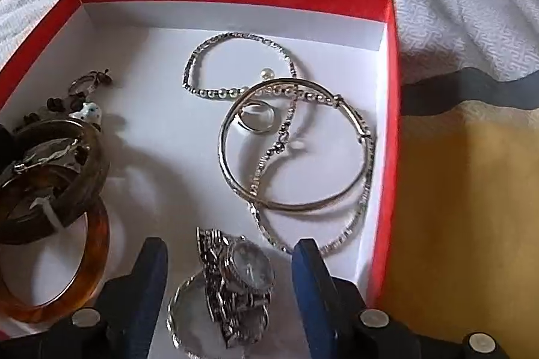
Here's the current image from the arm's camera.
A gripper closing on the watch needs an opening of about twenty-seven millimetres.
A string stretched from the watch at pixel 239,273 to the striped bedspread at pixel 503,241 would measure one hundred eleven millimetres.
